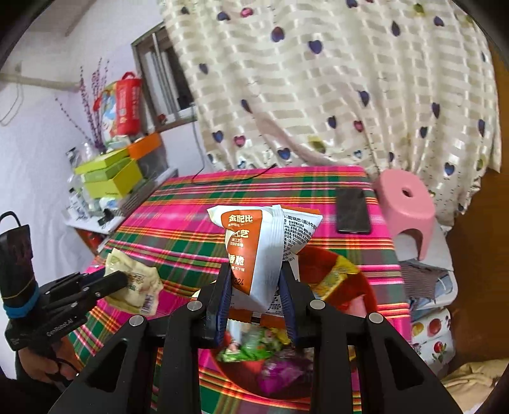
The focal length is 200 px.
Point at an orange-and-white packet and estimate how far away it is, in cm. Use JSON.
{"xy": [262, 238], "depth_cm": 11.6}
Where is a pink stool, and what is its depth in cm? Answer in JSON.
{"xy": [407, 206], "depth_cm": 43.8}
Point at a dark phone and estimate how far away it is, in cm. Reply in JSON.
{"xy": [352, 217], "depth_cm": 37.4}
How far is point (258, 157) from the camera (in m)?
0.753
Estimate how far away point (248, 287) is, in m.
0.113
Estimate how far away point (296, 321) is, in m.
0.072
